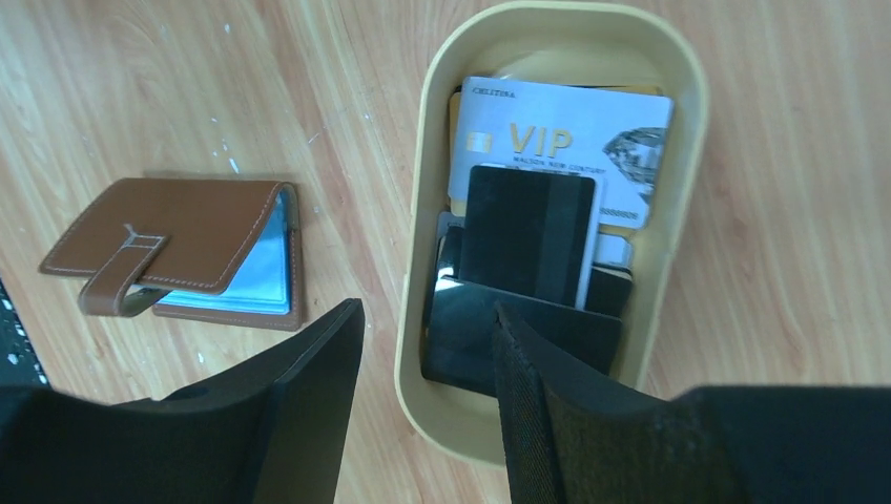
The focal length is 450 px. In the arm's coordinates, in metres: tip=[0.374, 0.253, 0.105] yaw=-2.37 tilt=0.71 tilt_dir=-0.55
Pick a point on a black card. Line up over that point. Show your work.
Black card: pixel (527, 217)
Where the gripper would land: (457, 268)
Offset right in the picture ≈ 0.031 m
Offset up in the picture ≈ 0.024 m
Picture right, in the arm's axes = (cos(yaw), sin(yaw)) = (cos(-2.37), sin(-2.37)) = (-0.717, -0.697)
Picture up, in the arm's axes = (-sin(yaw), cos(yaw)) = (0.697, -0.717)
Move = offset right · picture right + offset up · picture up = 0.031 · (-0.717, -0.697) + 0.024 · (0.697, -0.717) = (-0.005, -0.039) m
New position = tip + move = (0.374, 0.253) + (-0.005, -0.039) = (0.369, 0.214) m
Distance to move = √((-0.005)² + (-0.039)²) = 0.039 m
Lined up to begin with (within 0.02 m)? 0.039 ≥ 0.02, so no
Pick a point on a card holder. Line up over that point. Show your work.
Card holder: pixel (181, 246)
Where the gripper would land: (457, 268)
Offset right in the picture ≈ -0.125 m
Offset up in the picture ≈ 0.010 m
Picture right, in the arm's axes = (cos(yaw), sin(yaw)) = (cos(-2.37), sin(-2.37)) = (-0.717, -0.697)
Picture up, in the arm's axes = (-sin(yaw), cos(yaw)) = (0.697, -0.717)
Move = offset right · picture right + offset up · picture up = -0.125 · (-0.717, -0.697) + 0.010 · (0.697, -0.717) = (0.097, 0.080) m
New position = tip + move = (0.374, 0.253) + (0.097, 0.080) = (0.471, 0.333) m
Distance to move = √(0.097² + 0.080²) = 0.126 m
Lined up to begin with (within 0.02 m)? 0.126 ≥ 0.02, so no
